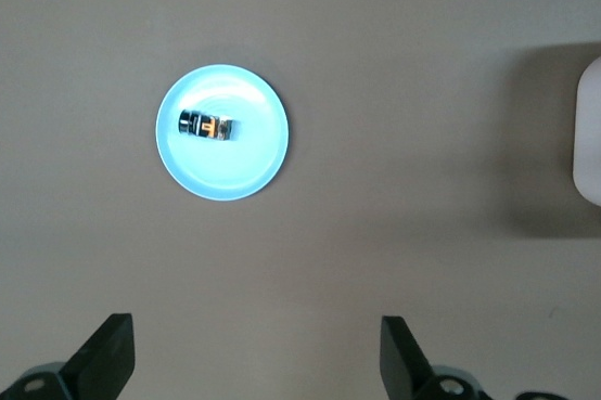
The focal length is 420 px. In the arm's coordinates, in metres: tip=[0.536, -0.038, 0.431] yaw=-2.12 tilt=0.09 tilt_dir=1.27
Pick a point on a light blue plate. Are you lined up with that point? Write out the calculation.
Light blue plate: pixel (238, 169)
Spot straight below the gripper: (304, 190)
Error right in the image ~ -0.092 m
Error up in the image ~ 0.031 m
Image right, in the arm's axes = (cos(yaw), sin(yaw)) = (cos(-2.12), sin(-2.12)) = (-0.522, -0.853)
Image up, in the arm's axes = (-sin(yaw), cos(yaw)) = (0.853, -0.522)
Move = error right * image right + error up * image up = -0.092 * (-0.522, -0.853) + 0.031 * (0.853, -0.522) = (0.074, 0.062) m
Target = tip + move = (0.536, -0.038) + (0.074, 0.062) = (0.610, 0.024) m
Distance to move = sqrt(0.074**2 + 0.062**2) = 0.097 m
Lined up (within 0.02 m)? 0.097 >= 0.02, so no
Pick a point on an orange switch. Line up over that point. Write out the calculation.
Orange switch: pixel (207, 125)
Spot straight below the gripper: (304, 190)
Error right in the image ~ -0.124 m
Error up in the image ~ 0.093 m
Image right, in the arm's axes = (cos(yaw), sin(yaw)) = (cos(-2.12), sin(-2.12)) = (-0.522, -0.853)
Image up, in the arm's axes = (-sin(yaw), cos(yaw)) = (0.853, -0.522)
Move = error right * image right + error up * image up = -0.124 * (-0.522, -0.853) + 0.093 * (0.853, -0.522) = (0.144, 0.057) m
Target = tip + move = (0.536, -0.038) + (0.144, 0.057) = (0.680, 0.019) m
Distance to move = sqrt(0.144**2 + 0.057**2) = 0.155 m
Lined up already (within 0.02 m)? 0.155 >= 0.02, so no
